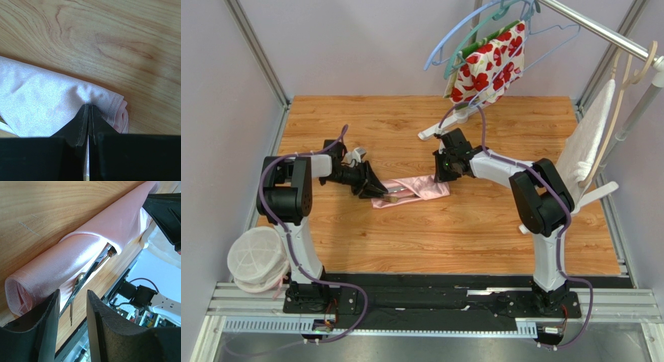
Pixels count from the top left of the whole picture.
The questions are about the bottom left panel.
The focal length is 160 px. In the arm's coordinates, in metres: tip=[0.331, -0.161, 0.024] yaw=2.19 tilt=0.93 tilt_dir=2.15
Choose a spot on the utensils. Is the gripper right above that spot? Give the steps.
Utensils: pixel (88, 273)
Where the gripper would land: (67, 290)
Offset right in the picture ≈ 0.028 m
Offset up in the picture ≈ -0.002 m
Picture right, in the arm's axes = (cos(yaw), sin(yaw)) = (cos(2.19), sin(2.19)) = (-0.580, 0.814)
Picture up, in the arm's axes = (-sin(yaw), cos(yaw)) = (-0.814, -0.580)
Move = offset right × picture right + offset up × picture up = 0.028 × (-0.580, 0.814) + (-0.002) × (-0.814, -0.580) = (-0.015, 0.024) m
Goal = tip + move = (0.331, -0.161) + (-0.015, 0.024) = (0.316, -0.137) m
Distance to move = √((-0.015)² + 0.024²) = 0.028 m
Lined up (within 0.02 m)? 0.028 ≥ 0.02, so no
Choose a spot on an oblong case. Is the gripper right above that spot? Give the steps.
Oblong case: pixel (69, 262)
Where the gripper would land: (67, 290)
Offset right in the picture ≈ -0.002 m
Offset up in the picture ≈ 0.045 m
Picture right, in the arm's axes = (cos(yaw), sin(yaw)) = (cos(2.19), sin(2.19)) = (-0.580, 0.814)
Picture up, in the arm's axes = (-sin(yaw), cos(yaw)) = (-0.814, -0.580)
Move = offset right × picture right + offset up × picture up = -0.002 × (-0.580, 0.814) + 0.045 × (-0.814, -0.580) = (-0.035, -0.028) m
Goal = tip + move = (0.331, -0.161) + (-0.035, -0.028) = (0.296, -0.189) m
Distance to move = √((-0.035)² + (-0.028)²) = 0.045 m
Lined up (within 0.02 m)? 0.045 ≥ 0.02, so no
